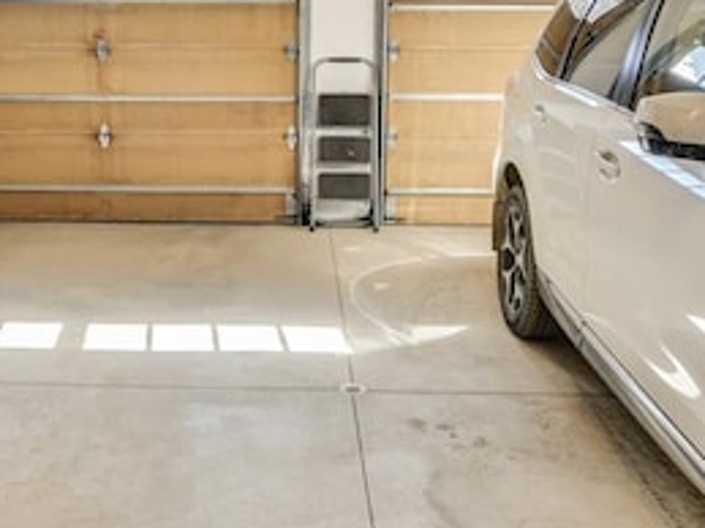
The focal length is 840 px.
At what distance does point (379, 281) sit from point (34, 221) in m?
2.80

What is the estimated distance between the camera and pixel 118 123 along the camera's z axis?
19.5 feet

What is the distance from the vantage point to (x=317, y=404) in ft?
10.6

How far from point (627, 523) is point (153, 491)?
4.47 feet

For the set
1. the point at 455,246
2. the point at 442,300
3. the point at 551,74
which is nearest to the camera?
the point at 551,74

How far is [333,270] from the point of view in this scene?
5.00 m

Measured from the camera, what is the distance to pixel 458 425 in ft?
10.2

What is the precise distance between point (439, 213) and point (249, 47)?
72.1 inches

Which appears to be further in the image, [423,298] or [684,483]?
[423,298]

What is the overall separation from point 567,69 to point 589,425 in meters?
1.29

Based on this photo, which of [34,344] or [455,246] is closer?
[34,344]

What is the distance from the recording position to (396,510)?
2577 mm

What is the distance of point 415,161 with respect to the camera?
6127mm

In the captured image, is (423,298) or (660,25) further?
(423,298)

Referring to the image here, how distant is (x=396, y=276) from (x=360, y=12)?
2094 mm

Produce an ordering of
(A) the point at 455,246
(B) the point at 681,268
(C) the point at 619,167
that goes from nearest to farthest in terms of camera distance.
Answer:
(B) the point at 681,268 < (C) the point at 619,167 < (A) the point at 455,246

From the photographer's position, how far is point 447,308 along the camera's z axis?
171 inches

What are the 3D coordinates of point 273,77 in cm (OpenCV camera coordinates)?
(-58, -136, 597)

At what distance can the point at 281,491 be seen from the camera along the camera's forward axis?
2.64 meters

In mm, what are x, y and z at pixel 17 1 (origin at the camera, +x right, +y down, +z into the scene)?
(-2416, -1887, 5672)

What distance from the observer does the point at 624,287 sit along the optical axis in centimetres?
247

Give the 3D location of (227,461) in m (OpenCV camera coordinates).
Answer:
(-0.41, 0.62, 2.80)

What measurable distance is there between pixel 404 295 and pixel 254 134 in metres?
2.10
